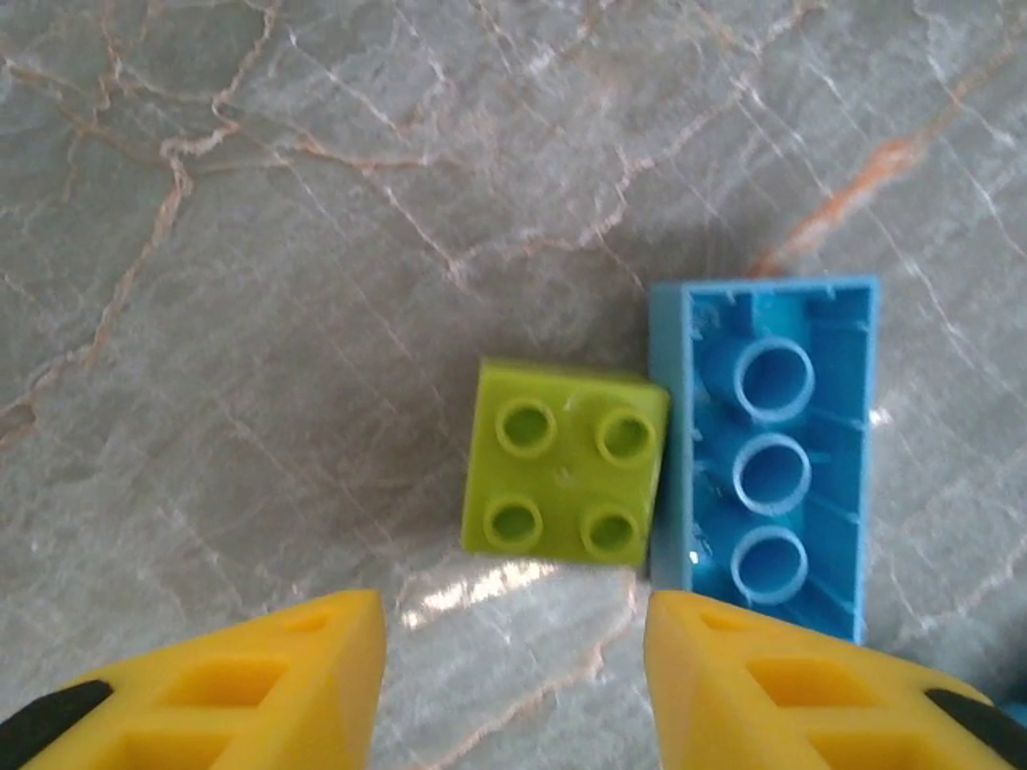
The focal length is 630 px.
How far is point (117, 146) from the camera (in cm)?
11.1
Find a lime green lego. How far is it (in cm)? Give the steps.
Location: (565, 461)
Opposite edges: (469, 454), (658, 476)
Size in the image = √((658 − 469)² + (476 − 454)²) = 190 px
True size ≈ 3.2 cm
Distance from the camera = focal length × true size / size in the image = 630 × 3.2 / 190 = 10.6 cm
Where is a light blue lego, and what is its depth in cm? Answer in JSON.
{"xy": [771, 466], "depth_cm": 10.7}
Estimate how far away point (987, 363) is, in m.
0.126
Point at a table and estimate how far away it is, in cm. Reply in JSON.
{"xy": [241, 241], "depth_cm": 11.4}
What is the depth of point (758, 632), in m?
0.075
